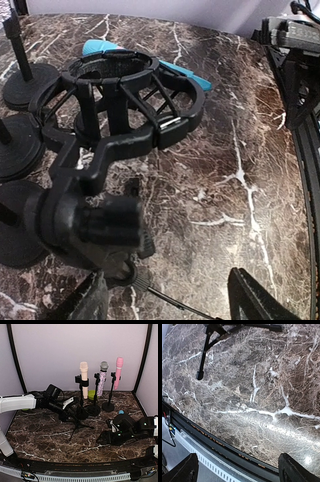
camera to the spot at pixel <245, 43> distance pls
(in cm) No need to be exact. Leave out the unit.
50
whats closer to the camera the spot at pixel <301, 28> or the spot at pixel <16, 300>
spot at pixel <301, 28>
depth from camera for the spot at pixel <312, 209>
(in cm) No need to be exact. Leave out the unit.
29
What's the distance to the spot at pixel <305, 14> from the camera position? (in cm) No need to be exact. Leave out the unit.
13
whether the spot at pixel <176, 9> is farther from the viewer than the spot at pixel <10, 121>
Yes.
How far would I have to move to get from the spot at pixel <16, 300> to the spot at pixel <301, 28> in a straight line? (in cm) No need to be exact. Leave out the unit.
38
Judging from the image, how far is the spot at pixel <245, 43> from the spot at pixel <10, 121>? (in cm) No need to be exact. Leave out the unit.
54
